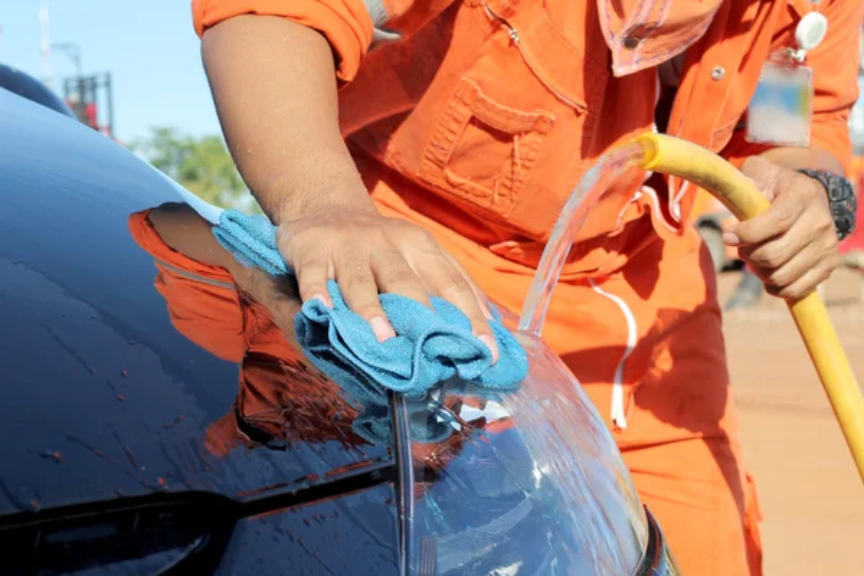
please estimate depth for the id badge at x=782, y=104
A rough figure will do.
1.5 meters
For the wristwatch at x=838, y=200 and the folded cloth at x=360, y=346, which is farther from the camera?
the wristwatch
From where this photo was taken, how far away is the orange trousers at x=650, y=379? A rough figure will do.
1.6 meters
